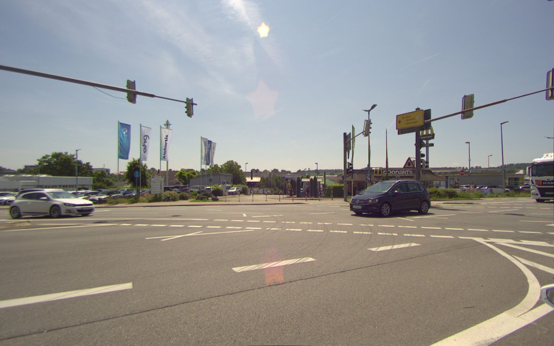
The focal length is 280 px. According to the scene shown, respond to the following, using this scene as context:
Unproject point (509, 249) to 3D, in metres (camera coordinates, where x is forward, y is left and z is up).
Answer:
(5.89, -4.78, -1.48)

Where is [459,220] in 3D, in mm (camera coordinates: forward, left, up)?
(10180, -6474, -1557)

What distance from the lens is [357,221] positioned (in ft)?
32.6

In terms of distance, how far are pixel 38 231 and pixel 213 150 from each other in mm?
36272

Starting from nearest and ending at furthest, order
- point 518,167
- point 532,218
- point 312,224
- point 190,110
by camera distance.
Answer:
point 312,224, point 532,218, point 190,110, point 518,167

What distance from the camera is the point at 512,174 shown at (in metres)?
56.0

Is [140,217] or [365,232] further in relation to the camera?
[140,217]

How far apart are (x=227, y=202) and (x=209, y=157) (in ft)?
63.7

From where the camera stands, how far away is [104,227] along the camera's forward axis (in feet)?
28.9

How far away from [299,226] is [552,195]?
24.2 m

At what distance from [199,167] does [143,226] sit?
101 ft

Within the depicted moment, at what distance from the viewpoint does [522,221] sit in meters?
9.82

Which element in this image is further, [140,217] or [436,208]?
[436,208]

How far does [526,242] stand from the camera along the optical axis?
657cm

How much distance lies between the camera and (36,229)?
27.1ft

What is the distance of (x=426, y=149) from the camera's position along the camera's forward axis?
6093cm

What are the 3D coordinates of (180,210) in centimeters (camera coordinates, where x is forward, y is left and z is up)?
(1507, 523, -182)

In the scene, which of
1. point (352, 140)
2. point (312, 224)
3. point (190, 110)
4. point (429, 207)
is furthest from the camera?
point (352, 140)

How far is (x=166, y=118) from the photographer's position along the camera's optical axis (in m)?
44.9

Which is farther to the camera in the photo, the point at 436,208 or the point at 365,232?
the point at 436,208

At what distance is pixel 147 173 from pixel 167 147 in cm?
360

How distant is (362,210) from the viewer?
1372 centimetres

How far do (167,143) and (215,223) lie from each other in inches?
1041
